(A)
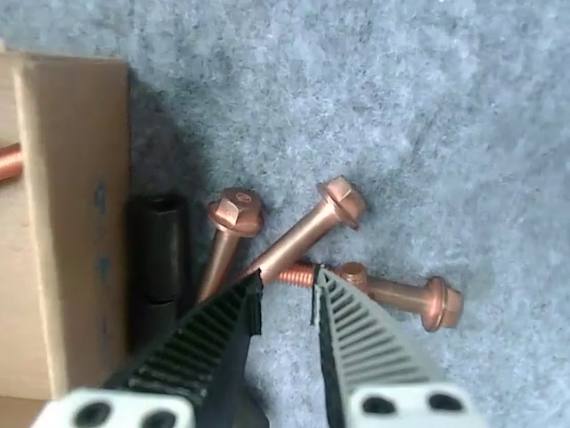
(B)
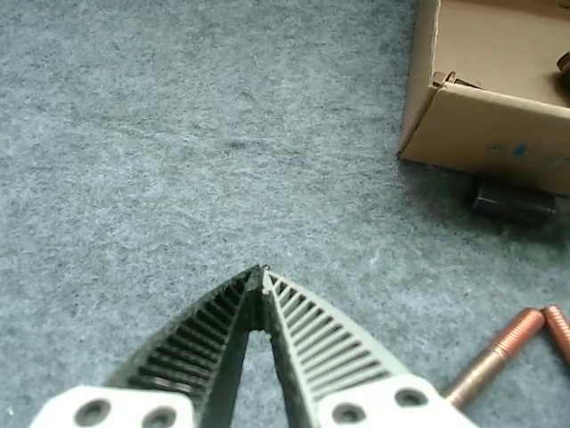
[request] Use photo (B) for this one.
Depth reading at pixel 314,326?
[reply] ~9.8 cm
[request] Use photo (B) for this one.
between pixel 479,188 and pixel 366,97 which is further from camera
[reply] pixel 366,97
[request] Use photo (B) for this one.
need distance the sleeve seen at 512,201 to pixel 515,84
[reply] ~8.7 cm
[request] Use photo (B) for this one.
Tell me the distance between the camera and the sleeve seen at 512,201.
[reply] ~18.1 cm
